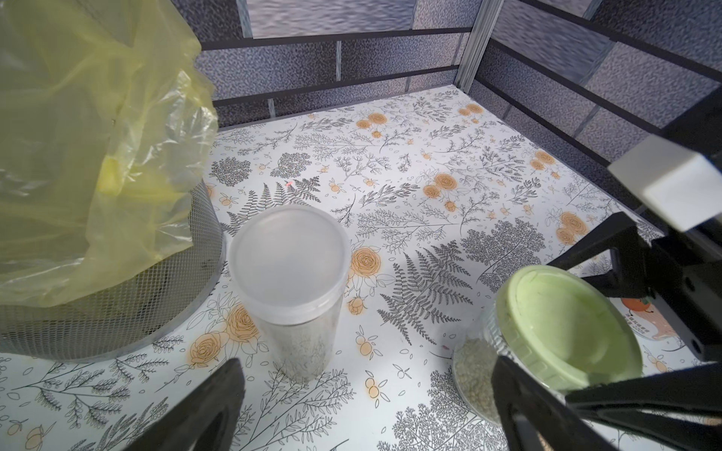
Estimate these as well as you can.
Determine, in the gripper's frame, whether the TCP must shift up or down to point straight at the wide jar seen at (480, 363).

down

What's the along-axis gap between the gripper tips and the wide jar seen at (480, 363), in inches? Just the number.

2.7

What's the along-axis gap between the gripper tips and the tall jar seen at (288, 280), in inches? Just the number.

0.9

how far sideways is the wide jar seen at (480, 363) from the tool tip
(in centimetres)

right 9.1

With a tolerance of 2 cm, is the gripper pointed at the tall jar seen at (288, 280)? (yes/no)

no

